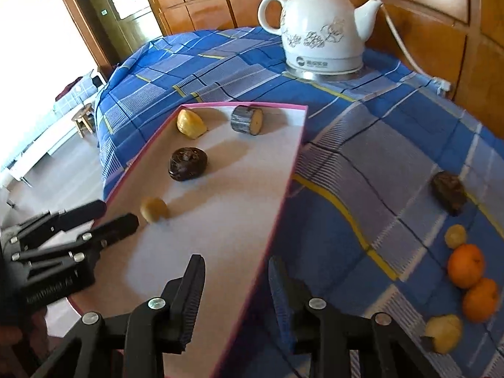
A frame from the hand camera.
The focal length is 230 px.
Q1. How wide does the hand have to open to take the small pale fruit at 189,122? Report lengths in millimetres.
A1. about 32 mm

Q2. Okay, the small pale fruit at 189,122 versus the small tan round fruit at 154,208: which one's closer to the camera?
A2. the small tan round fruit

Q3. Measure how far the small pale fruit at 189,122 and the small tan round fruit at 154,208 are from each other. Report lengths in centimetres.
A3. about 13.0 cm

